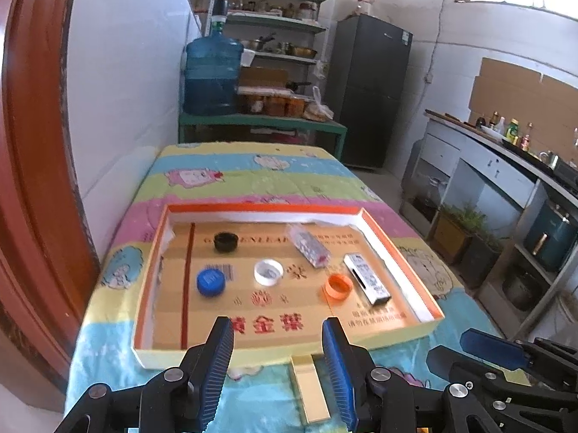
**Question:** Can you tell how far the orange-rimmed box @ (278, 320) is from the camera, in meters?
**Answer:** Roughly 0.254 meters.

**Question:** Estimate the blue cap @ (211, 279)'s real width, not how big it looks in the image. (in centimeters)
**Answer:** About 2.9 centimeters.

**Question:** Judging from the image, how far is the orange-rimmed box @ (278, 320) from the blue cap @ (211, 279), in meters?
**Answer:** It's about 0.078 meters.

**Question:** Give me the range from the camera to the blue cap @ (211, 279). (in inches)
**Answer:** Somewhere near 10.2 inches.

